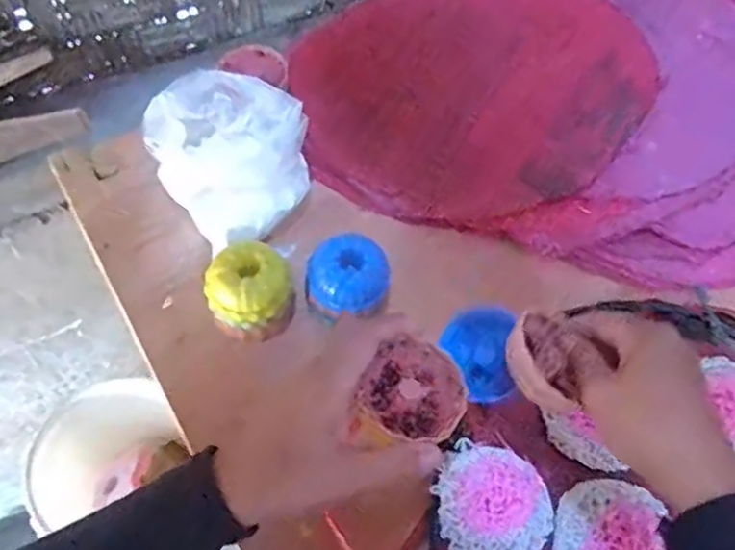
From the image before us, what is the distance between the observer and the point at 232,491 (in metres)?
0.338

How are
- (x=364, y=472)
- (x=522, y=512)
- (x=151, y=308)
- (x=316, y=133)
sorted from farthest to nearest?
1. (x=316, y=133)
2. (x=151, y=308)
3. (x=522, y=512)
4. (x=364, y=472)

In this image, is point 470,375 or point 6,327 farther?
point 6,327

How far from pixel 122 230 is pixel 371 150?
0.715 ft

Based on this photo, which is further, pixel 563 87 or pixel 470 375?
pixel 563 87

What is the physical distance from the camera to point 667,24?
2.193 ft

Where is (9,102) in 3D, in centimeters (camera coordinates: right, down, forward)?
(-40.3, -19.4, 75.9)

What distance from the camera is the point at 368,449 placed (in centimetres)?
35.1

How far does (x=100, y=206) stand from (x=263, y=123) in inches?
5.93

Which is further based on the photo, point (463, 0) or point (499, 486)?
point (463, 0)

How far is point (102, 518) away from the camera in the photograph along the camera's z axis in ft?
1.185

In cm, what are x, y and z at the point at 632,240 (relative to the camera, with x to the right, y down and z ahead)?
(21.5, -2.8, 54.9)

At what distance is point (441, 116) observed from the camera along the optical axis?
0.596 m

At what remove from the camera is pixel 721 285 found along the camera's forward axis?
55.0 cm

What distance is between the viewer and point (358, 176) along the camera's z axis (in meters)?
0.577

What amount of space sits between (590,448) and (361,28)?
435mm

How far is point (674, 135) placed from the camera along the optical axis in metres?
0.598

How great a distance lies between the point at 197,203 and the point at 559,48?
1.227 ft

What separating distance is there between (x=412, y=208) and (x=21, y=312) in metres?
0.560

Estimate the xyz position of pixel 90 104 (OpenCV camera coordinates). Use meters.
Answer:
(-0.331, -0.204, 0.808)

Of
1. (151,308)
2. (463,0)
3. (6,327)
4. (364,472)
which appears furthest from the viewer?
(6,327)

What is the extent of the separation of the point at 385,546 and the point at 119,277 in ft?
0.916

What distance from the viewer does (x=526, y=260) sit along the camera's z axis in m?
0.541
